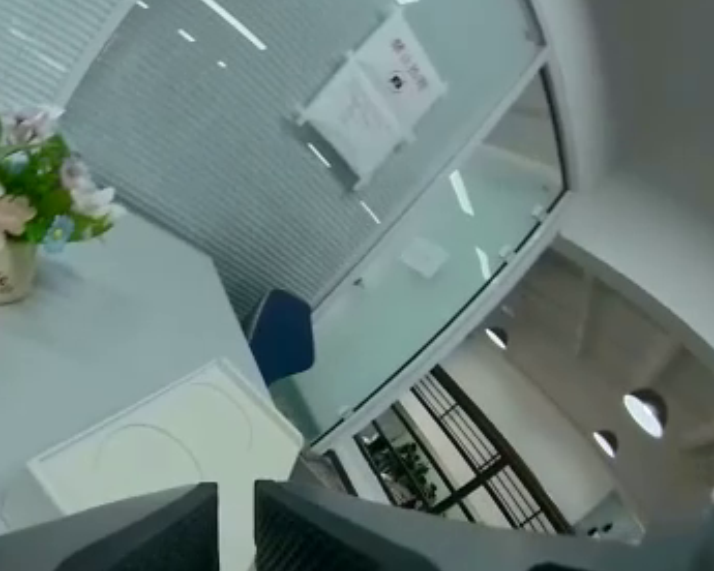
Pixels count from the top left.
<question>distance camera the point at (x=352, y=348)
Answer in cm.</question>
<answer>215.6cm</answer>
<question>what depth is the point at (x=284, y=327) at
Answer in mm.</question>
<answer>998mm</answer>
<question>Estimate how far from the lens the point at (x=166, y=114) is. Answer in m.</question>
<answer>0.668m</answer>
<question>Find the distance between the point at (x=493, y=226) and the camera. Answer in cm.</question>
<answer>209.6cm</answer>
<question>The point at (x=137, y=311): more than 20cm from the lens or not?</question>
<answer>yes</answer>
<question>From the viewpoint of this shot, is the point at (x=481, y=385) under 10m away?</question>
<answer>yes</answer>
